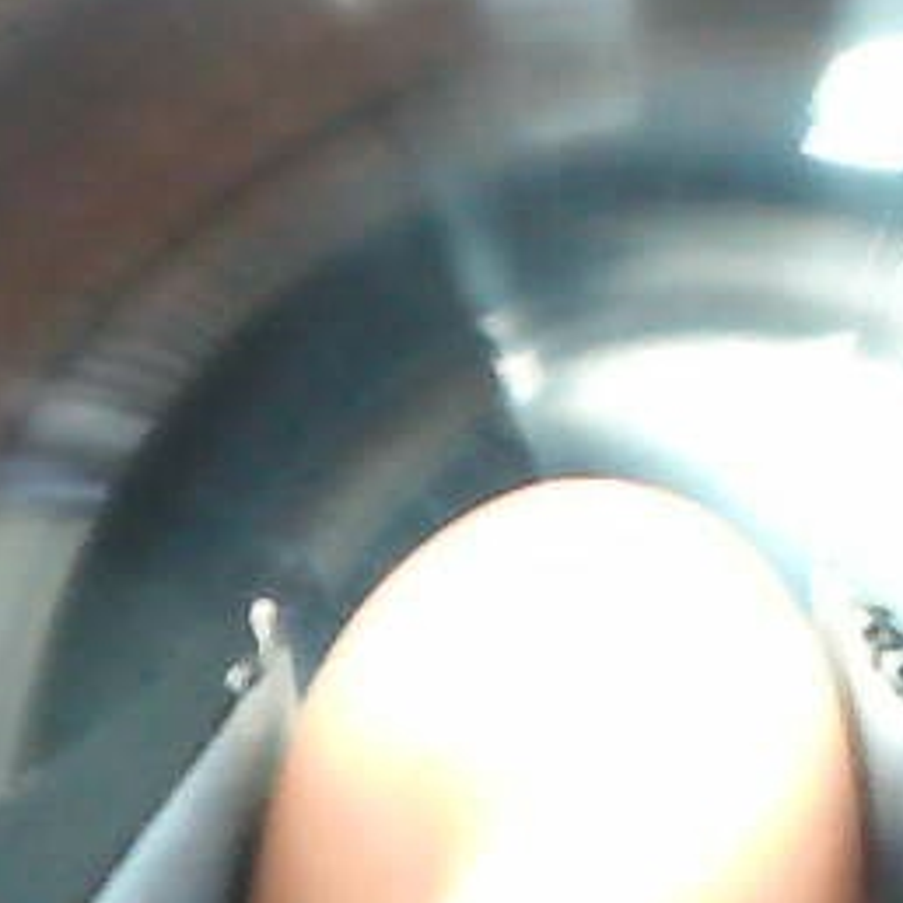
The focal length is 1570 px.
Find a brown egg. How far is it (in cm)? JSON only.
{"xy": [568, 806], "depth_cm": 9.4}
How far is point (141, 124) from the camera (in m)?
0.180
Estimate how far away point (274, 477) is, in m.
0.196
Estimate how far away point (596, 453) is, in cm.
21.0
